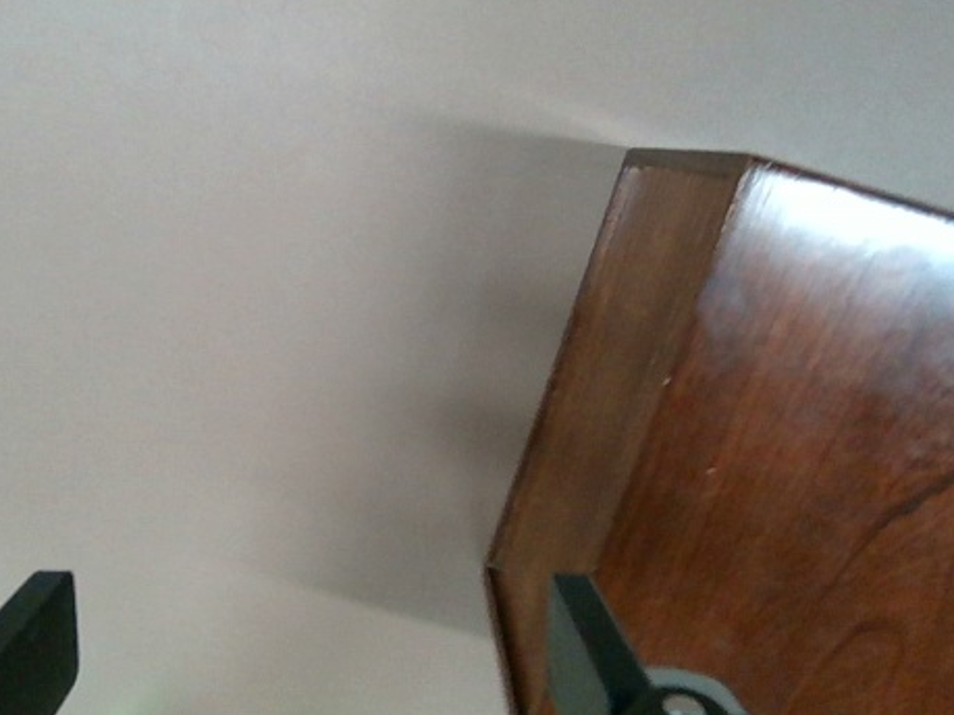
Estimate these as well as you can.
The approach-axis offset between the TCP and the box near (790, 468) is 23 cm.
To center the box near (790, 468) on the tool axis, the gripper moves 22 cm right and 4 cm down.
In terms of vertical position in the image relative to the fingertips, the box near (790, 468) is further up.
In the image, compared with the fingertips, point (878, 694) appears lower.
